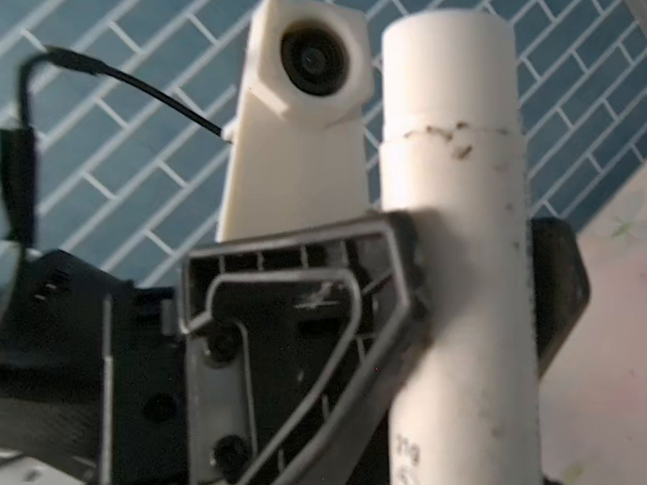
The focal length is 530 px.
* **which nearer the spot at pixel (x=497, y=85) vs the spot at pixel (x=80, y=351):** the spot at pixel (x=497, y=85)
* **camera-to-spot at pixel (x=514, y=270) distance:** 79mm
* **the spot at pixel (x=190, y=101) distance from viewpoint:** 640mm
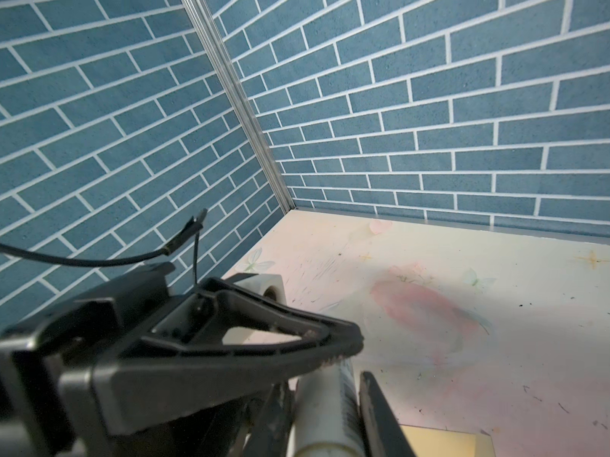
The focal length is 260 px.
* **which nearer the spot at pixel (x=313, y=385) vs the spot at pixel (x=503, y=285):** the spot at pixel (x=313, y=385)
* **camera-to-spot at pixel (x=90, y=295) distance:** 102mm
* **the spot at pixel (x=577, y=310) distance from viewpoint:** 293mm
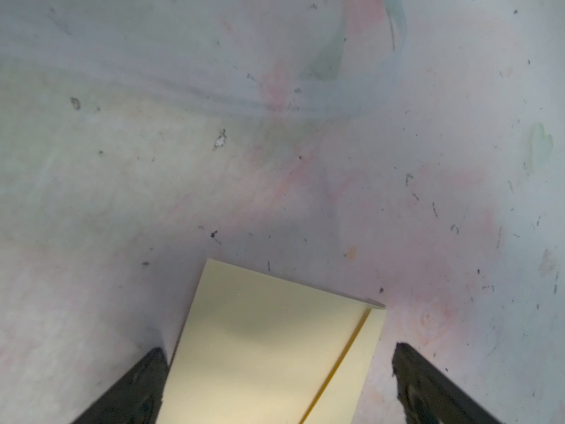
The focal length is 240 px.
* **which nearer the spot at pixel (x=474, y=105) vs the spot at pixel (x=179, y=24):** the spot at pixel (x=179, y=24)
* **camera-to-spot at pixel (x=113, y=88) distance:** 83mm
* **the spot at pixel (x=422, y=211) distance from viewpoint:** 150mm
